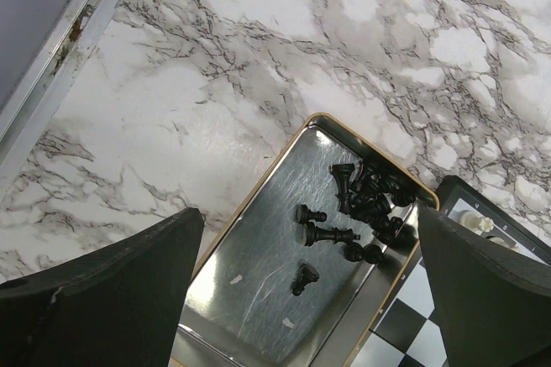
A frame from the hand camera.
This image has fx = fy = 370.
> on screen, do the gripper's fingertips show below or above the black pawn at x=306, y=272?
The gripper's fingertips appear above the black pawn at x=306, y=272 in the picture.
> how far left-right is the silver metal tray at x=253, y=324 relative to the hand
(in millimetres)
50 mm left to line up with the silver metal tray at x=253, y=324.
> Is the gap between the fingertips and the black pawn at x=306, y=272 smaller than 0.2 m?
Yep
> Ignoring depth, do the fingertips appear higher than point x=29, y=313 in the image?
Yep.
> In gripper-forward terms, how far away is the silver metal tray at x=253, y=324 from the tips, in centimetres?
0.8 cm forward.
